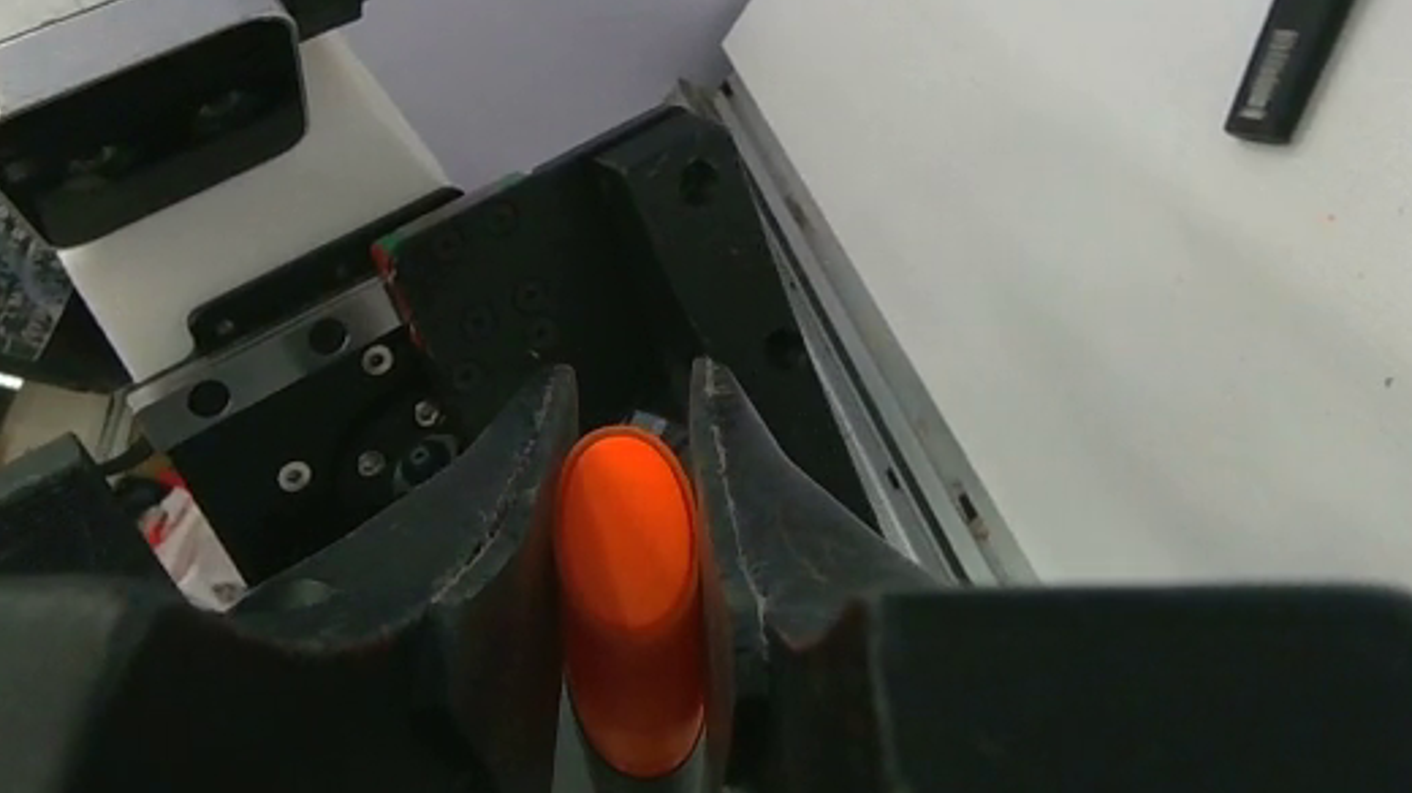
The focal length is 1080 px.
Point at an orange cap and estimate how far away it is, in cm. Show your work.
Position in the image: (625, 509)
Opposite edges: (616, 427), (642, 774)
Apparent size = sqrt((642 - 616)**2 + (774 - 427)**2) = 348 px
True size ~ 3.8 cm
Distance from the camera = focal length * true size / apparent size = 1080 * 3.8 / 348 = 11.8 cm
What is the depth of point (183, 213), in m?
0.178
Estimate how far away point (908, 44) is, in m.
0.567
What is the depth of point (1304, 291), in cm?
34.3
